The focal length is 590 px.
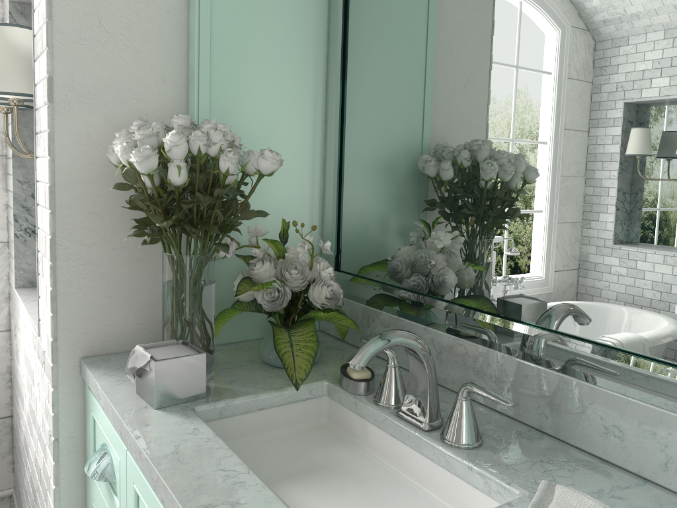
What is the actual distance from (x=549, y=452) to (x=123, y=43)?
140 centimetres

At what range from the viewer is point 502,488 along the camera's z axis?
1.00 meters

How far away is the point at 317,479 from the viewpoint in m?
1.20

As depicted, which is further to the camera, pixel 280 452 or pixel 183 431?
pixel 280 452

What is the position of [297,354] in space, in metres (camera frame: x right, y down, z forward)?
(-0.10, 0.30, 1.40)

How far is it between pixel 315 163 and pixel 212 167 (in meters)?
0.52

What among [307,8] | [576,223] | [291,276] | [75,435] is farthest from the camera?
[307,8]

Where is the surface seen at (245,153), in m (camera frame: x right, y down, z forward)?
(-0.25, -0.20, 1.56)

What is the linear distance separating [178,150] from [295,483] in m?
0.74

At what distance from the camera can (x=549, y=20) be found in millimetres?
1170

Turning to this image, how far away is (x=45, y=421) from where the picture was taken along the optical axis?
166 cm

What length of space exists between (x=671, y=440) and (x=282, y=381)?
0.83 meters

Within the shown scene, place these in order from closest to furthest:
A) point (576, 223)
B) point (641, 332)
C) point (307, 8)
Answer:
point (641, 332), point (576, 223), point (307, 8)

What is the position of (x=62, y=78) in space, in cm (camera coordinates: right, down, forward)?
(-69, -38, 147)

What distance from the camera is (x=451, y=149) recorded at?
55.2 inches

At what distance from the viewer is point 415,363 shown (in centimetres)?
123

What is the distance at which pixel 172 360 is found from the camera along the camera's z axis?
1262mm

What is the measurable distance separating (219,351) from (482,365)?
0.74 meters

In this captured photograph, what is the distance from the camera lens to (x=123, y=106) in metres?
1.56

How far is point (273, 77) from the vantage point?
173cm

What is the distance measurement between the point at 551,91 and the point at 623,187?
0.81 feet

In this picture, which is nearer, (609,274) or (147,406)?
(609,274)

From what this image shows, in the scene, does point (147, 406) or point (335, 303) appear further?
point (335, 303)
